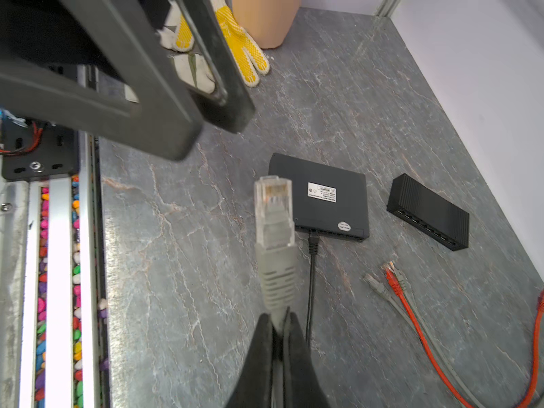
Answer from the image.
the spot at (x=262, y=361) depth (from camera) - 0.070 m
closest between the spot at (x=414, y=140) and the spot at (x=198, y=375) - the spot at (x=198, y=375)
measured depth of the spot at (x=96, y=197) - 0.297 m
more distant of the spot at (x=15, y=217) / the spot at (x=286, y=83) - the spot at (x=286, y=83)
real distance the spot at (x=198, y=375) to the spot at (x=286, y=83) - 0.447 m
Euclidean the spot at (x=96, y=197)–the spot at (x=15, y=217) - 0.075 m
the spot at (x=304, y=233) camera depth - 0.342 m
